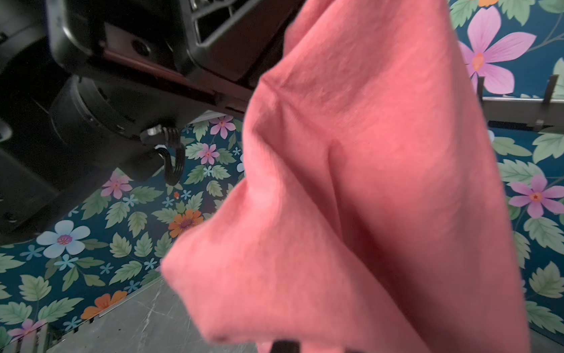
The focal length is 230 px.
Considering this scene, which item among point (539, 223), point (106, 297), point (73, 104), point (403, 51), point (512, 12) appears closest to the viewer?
point (403, 51)

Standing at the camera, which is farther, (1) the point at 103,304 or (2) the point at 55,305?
(1) the point at 103,304

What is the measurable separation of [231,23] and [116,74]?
4.3cm

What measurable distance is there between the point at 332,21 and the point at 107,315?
0.80 metres

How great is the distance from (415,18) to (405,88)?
19 mm

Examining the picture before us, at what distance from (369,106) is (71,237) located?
78.2cm

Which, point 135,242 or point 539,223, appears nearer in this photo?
point 539,223

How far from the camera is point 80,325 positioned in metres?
0.66

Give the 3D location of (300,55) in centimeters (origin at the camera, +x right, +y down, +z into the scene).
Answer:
(0.6, -3.6, 7.1)

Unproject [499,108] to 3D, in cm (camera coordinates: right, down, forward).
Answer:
(34.4, -10.0, 32.2)

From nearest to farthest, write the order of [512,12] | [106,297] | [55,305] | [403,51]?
[403,51], [512,12], [55,305], [106,297]

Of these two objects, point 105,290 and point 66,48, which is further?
point 105,290

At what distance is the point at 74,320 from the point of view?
0.66 meters

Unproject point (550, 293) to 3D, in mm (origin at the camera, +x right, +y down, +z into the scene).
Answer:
(496, 205, 379)

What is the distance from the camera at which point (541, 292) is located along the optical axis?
0.39 metres

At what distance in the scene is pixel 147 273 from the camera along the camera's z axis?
74.1 centimetres

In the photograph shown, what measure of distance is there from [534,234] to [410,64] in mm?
532

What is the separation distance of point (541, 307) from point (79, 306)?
1058mm

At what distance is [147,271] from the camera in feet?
2.43

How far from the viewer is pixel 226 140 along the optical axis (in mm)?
790

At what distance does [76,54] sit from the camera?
7.2 centimetres

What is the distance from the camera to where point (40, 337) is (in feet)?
1.97

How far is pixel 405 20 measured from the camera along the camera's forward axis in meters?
0.06
